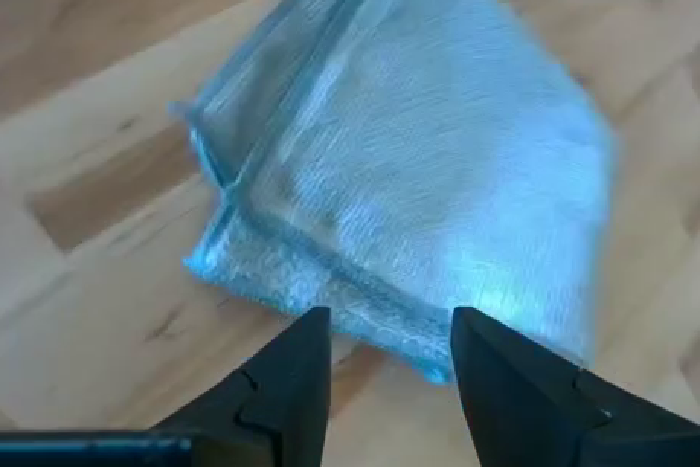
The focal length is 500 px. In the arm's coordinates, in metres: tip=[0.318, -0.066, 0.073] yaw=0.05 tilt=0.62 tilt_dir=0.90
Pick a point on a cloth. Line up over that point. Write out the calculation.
Cloth: at (403, 139)
Going straight down, the gripper lands at: (288, 318)
Offset right in the picture ~ 0.043 m
Offset up in the picture ~ 0.071 m
Picture right, in the arm's axes = (cos(yaw), sin(yaw)) = (cos(0.05), sin(0.05)) = (0.999, 0.050)
Picture up, in the arm's axes = (-sin(yaw), cos(yaw)) = (-0.050, 0.999)
Move = offset right * picture right + offset up * picture up = 0.043 * (0.999, 0.050) + 0.071 * (-0.050, 0.999) = (0.039, 0.073) m
Target = tip + move = (0.318, -0.066) + (0.039, 0.073) = (0.357, 0.007) m
Length of the move = sqrt(0.039**2 + 0.073**2) = 0.083 m
Already lined up (within 0.02 m)? 0.083 >= 0.02, so no
